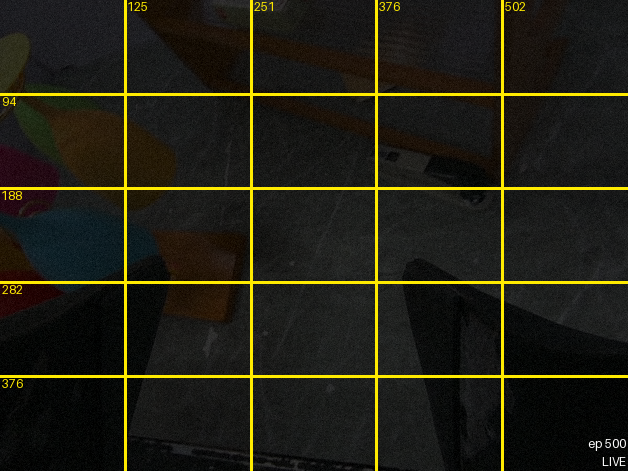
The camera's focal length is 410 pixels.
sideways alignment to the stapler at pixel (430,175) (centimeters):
right: 14.8
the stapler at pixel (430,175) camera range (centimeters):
46.1
